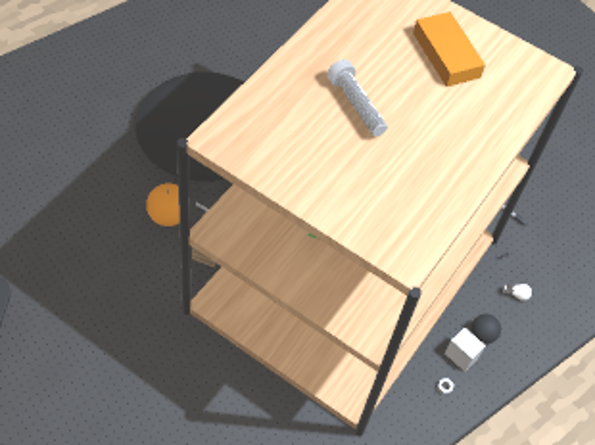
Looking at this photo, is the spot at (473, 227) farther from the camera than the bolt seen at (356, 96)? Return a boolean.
true
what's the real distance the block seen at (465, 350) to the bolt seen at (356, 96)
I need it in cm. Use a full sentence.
A string stretched from the block seen at (465, 350) to the bolt seen at (356, 96) would measure 44 cm.
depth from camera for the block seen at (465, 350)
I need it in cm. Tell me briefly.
The depth of the block seen at (465, 350) is 131 cm.
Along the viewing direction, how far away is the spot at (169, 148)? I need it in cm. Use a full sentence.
The photo places the spot at (169, 148) at a depth of 150 cm.
